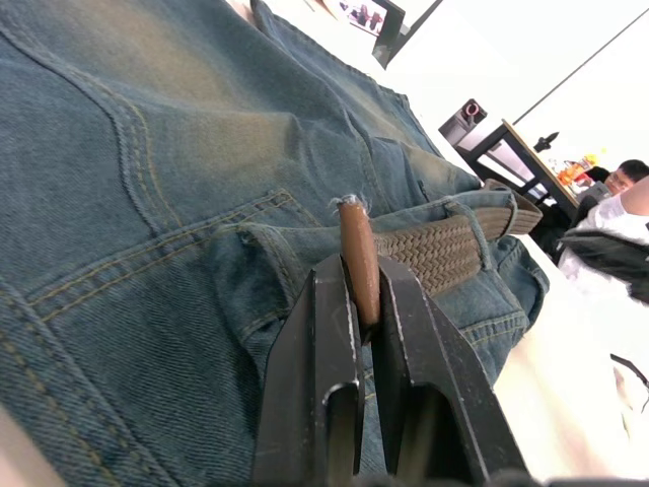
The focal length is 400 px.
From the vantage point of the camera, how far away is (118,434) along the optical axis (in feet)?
0.31

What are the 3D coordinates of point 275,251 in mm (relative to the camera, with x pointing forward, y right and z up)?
(137, -16, -4)

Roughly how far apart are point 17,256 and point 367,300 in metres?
0.09

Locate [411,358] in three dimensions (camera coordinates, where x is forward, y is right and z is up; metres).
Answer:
(0.063, 0.014, -0.019)

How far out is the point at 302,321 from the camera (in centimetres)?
7.0

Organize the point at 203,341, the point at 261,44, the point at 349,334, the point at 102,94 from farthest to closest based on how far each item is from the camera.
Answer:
the point at 261,44 → the point at 102,94 → the point at 203,341 → the point at 349,334

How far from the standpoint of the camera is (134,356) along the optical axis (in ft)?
0.35

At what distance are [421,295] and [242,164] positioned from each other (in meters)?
0.15

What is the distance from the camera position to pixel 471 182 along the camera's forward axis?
0.48 meters

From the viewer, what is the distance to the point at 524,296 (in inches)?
13.60

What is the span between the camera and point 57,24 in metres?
0.18

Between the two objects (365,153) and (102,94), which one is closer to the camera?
(102,94)

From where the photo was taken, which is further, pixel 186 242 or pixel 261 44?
pixel 261 44

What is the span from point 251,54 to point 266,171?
0.448 feet

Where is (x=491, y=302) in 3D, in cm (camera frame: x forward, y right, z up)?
(23.9, 10.2, -3.8)

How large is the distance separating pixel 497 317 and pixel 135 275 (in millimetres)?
201

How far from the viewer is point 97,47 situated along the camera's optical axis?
0.19 meters

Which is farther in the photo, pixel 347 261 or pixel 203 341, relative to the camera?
pixel 203 341

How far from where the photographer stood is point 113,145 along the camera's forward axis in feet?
0.50

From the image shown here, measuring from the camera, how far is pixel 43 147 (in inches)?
5.23

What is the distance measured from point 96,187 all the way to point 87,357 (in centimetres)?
6.4

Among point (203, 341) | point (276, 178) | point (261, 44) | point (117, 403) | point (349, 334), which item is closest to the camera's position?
point (349, 334)

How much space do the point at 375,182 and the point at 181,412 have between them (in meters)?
0.23
